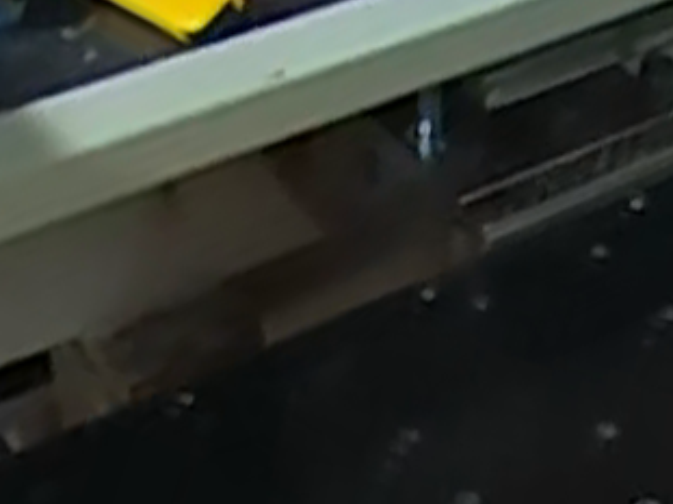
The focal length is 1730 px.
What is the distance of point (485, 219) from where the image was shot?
0.884m

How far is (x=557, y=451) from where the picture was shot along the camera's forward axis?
29.62 inches

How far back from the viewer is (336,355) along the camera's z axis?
31.07 inches

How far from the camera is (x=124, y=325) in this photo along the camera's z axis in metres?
1.130

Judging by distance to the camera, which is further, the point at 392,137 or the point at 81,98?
the point at 392,137

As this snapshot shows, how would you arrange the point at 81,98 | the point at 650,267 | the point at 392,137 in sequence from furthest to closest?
the point at 392,137
the point at 650,267
the point at 81,98

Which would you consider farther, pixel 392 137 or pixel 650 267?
pixel 392 137

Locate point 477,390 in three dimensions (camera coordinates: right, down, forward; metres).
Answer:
(0.062, 0.061, 0.767)

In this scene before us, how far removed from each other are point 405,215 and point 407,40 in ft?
0.778

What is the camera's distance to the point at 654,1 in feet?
2.694

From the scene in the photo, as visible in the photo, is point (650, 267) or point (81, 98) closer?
point (81, 98)

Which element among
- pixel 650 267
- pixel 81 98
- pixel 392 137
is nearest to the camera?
pixel 81 98

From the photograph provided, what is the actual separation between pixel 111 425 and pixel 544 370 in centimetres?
19.1

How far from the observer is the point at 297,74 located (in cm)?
74.2

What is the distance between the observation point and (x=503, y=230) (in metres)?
0.865

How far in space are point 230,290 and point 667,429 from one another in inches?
18.65

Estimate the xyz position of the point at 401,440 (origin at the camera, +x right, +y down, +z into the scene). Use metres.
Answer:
(0.029, 0.082, 0.764)

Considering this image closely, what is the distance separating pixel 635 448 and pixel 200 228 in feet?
1.357

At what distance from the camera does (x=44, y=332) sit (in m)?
1.112

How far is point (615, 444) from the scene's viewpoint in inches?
29.83

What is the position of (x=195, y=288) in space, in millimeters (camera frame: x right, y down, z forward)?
(-89, 23, 1131)

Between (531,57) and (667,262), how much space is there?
123 mm

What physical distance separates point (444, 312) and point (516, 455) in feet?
0.301
